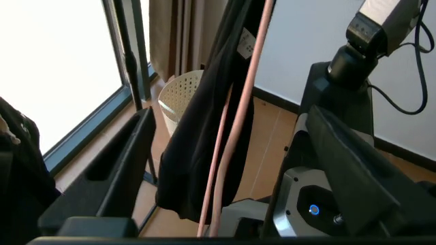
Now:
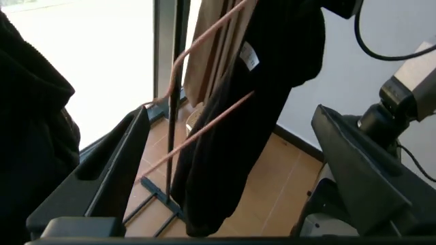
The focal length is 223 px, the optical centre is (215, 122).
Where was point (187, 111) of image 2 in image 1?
[159, 87]
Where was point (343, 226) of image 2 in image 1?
[320, 174]
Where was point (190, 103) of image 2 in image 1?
[161, 78]
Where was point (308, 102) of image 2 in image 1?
[281, 58]
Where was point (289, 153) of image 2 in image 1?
[269, 113]
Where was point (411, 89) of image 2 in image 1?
[381, 23]
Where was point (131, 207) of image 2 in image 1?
hidden
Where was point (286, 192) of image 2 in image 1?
[270, 151]
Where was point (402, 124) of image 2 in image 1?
[371, 63]
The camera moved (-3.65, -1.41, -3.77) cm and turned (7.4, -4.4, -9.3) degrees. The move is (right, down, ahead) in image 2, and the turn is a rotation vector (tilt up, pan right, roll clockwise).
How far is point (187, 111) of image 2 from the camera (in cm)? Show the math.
Match in image 1: (159, 87)
Lens distortion: small
Corrected for the turn = (159, 87) rotated by (-7.4, 4.4, 9.3) degrees = (181, 109)
Shift in x = 181 - 187 = -6 px, too small to triangulate
Depth by eye ≈ 183.8 cm
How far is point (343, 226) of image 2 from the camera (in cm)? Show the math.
Match in image 1: (320, 174)
Lens distortion: small
Corrected for the turn = (320, 174) rotated by (-7.4, 4.4, 9.3) degrees = (334, 228)
Shift in x = 334 - 343 = -9 px, too small to triangulate
Depth by eye ≈ 40.7 cm
